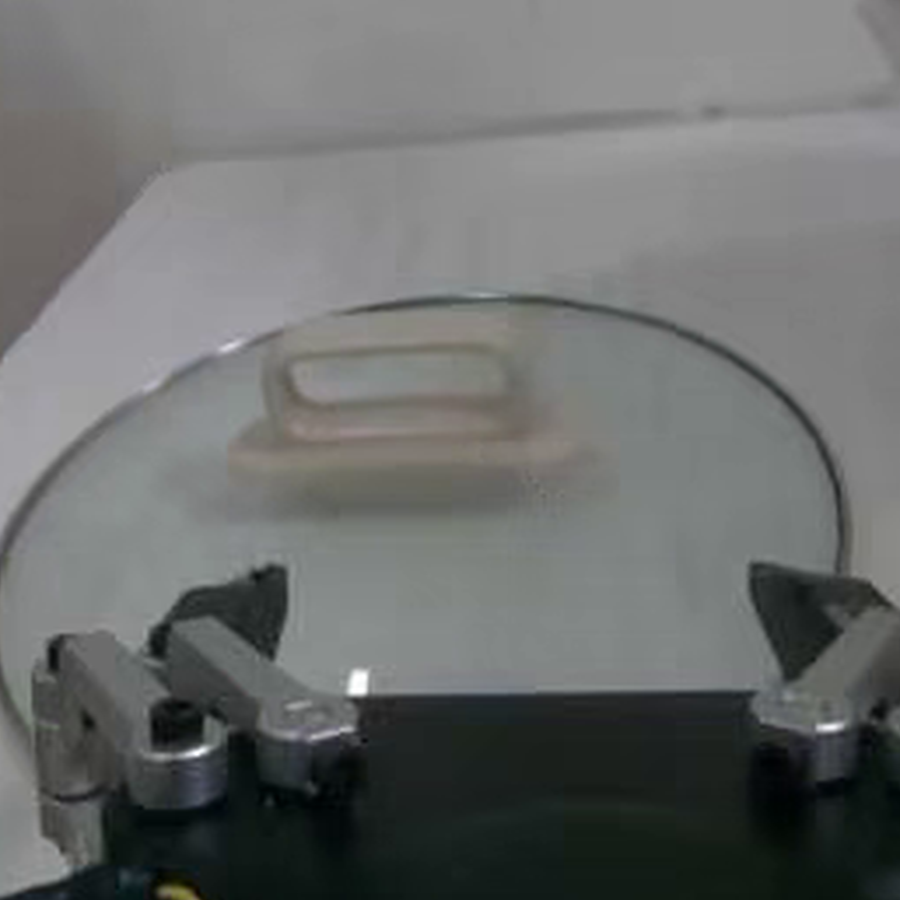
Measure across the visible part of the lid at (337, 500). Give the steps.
Actual size ≈ 28.9 cm
Edges: (18, 510), (838, 486)
Apparent size = √((838 − 18)² + (510 − 486)²) = 820 px
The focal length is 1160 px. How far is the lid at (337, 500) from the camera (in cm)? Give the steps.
Distance from the camera = focal length × actual size ÷ apparent size = 1160 × 28.9 ÷ 820 = 40.9 cm
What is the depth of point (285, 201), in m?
0.683
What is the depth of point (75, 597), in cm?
37.7
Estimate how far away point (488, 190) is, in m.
0.655
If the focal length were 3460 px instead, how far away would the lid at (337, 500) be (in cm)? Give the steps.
Distance from the camera = focal length × actual size ÷ apparent size = 3460 × 28.9 ÷ 820 = 121.9 cm
